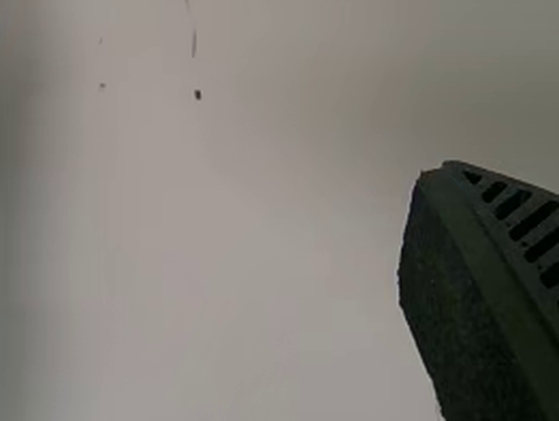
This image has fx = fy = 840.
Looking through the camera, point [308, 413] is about 17.5 inches away.
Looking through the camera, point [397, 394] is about 17.9 inches away.
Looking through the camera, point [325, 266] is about 18.7 inches away.
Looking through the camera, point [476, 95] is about 20.8 inches away.
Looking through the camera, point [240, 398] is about 17.4 inches away.
